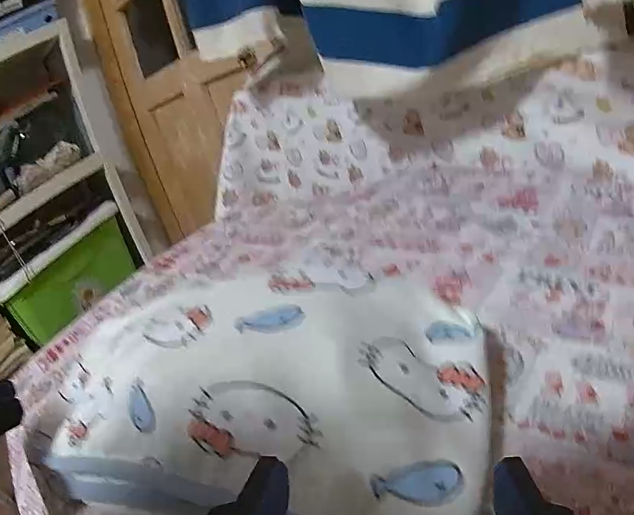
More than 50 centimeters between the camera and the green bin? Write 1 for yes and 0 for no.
1

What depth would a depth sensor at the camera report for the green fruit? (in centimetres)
not in the image

